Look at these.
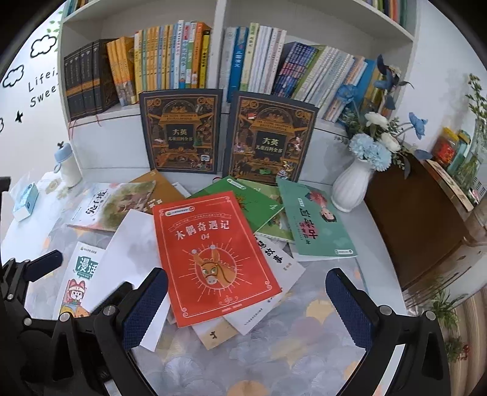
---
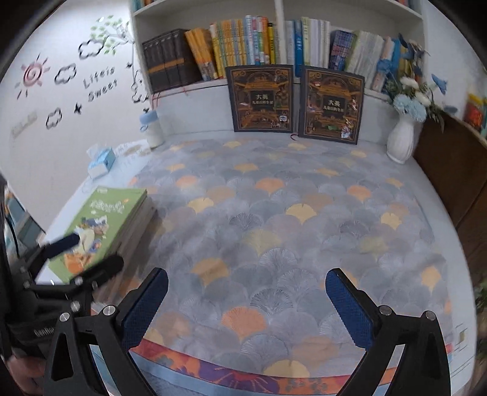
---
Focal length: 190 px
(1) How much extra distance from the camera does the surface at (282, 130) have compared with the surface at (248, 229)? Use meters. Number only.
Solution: 0.252
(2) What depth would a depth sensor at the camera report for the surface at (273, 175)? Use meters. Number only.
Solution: 0.410
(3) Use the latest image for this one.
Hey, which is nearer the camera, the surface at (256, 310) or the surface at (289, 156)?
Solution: surface at (256, 310)
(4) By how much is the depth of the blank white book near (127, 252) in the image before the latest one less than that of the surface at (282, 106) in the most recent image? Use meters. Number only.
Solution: 0.199
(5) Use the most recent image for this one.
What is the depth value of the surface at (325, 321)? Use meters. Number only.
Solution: 0.203
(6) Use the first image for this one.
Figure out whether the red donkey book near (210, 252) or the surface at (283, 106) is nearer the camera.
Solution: red donkey book near (210, 252)
